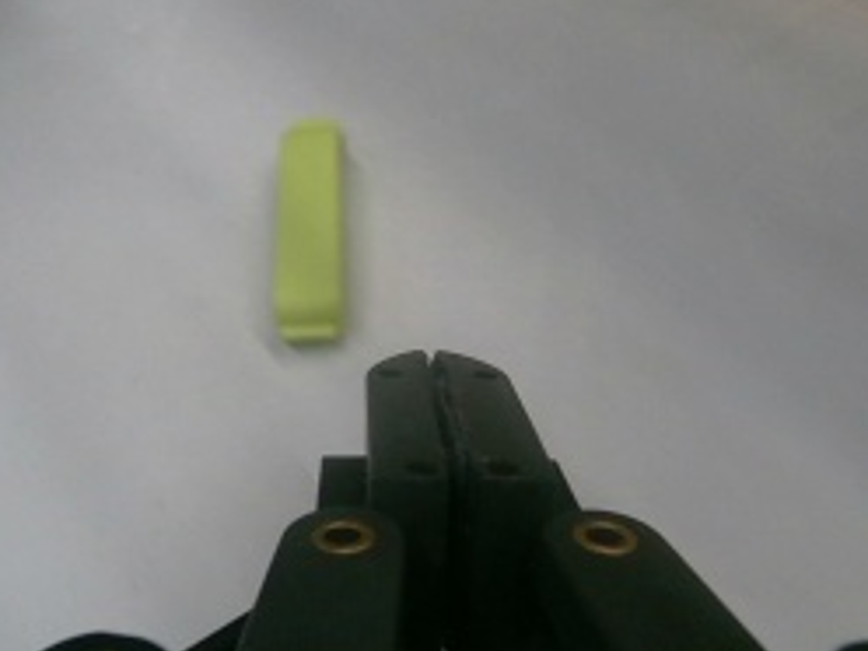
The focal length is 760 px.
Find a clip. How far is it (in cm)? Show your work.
Position in the image: (313, 232)
Opposite edges: (274, 234), (348, 234)
Size in pixels = 348 - 274 = 74 px
Real size ~ 1.5 cm
Distance = focal length * real size / size in pixels = 760 * 1.5 / 74 = 15.4 cm
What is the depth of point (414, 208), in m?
0.18
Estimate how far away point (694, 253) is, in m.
0.16
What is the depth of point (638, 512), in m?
0.13
